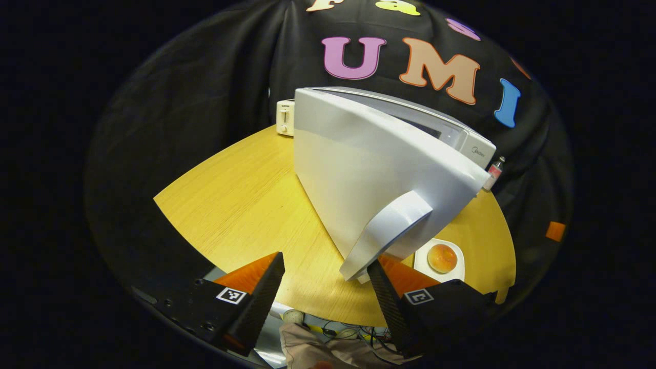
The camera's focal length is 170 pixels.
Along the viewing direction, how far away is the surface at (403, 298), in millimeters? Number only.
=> 66
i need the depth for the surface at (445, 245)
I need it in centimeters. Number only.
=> 25.3
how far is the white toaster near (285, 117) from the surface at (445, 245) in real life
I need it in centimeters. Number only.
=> 66.5
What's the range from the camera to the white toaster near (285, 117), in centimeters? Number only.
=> 55.2
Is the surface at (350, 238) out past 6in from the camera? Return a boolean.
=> true
